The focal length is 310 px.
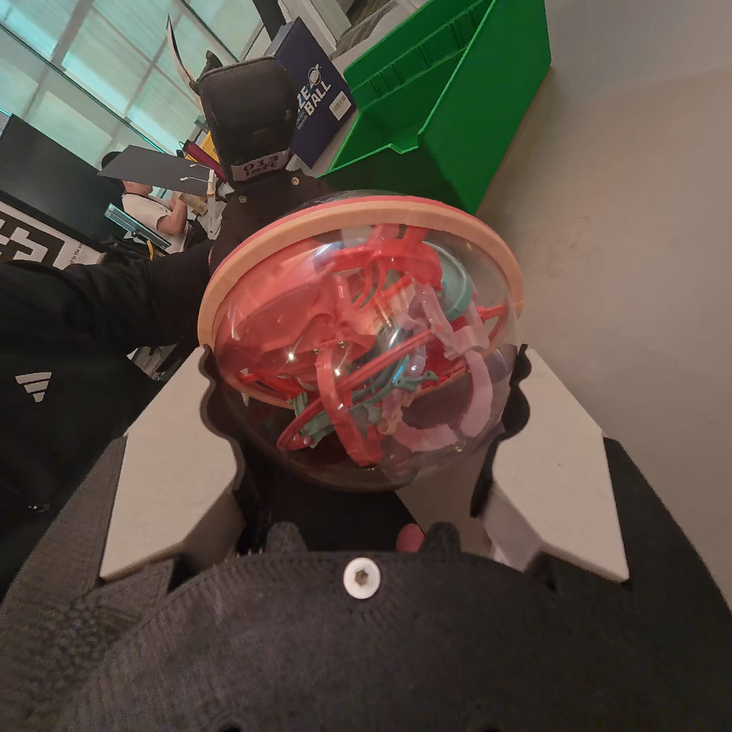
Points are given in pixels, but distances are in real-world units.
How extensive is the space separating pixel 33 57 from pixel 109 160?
239.1 centimetres

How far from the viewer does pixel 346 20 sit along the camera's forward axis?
4111 mm

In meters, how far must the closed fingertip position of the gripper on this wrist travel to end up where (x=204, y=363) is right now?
0.074

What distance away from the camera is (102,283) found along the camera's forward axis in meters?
0.378

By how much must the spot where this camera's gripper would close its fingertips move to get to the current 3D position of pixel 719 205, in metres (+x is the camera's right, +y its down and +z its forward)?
(0.203, -0.078, 0.024)

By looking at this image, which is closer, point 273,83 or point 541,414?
point 541,414

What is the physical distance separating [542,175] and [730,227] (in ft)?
0.464

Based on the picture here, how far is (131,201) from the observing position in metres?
2.012

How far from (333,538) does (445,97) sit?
0.354 meters

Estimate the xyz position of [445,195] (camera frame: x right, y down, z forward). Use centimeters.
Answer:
(7.4, -15.9, 28.7)

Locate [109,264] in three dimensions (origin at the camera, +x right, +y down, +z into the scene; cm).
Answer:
(-33.4, -13.2, 40.1)

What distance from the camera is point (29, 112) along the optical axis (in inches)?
138.98

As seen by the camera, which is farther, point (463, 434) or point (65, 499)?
point (65, 499)

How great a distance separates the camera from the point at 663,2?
25.6cm

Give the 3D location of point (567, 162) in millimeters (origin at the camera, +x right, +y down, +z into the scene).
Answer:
(168, -170, 257)

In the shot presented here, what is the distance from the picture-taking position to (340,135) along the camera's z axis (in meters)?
0.660

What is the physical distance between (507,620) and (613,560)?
27 mm

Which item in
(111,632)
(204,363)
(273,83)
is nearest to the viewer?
(111,632)

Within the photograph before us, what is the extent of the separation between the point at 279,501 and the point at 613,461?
0.297m

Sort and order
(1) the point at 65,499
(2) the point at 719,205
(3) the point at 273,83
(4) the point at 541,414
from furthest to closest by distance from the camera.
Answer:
(1) the point at 65,499 > (2) the point at 719,205 > (3) the point at 273,83 > (4) the point at 541,414

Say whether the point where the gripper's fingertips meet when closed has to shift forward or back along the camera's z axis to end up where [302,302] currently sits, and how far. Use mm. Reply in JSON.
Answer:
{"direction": "back", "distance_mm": 46}

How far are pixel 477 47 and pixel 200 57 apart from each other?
5755 millimetres

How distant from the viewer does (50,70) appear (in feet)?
11.408

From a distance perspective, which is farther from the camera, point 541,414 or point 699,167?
point 699,167

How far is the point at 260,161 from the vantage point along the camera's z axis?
0.636ft

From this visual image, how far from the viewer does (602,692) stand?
0.128ft

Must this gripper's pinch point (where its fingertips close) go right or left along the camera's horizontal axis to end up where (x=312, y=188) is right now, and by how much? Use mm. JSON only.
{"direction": "left", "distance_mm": 40}
